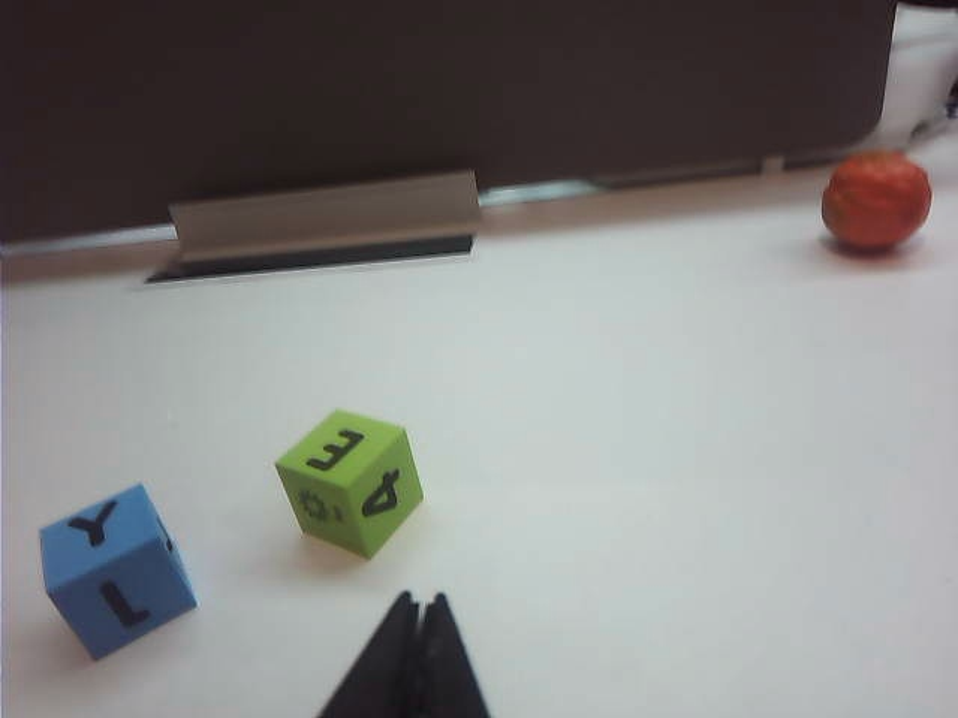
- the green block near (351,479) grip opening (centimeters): 8.1
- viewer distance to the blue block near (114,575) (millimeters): 318
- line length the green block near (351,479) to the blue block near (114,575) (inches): 4.5
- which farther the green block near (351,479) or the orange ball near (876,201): orange ball
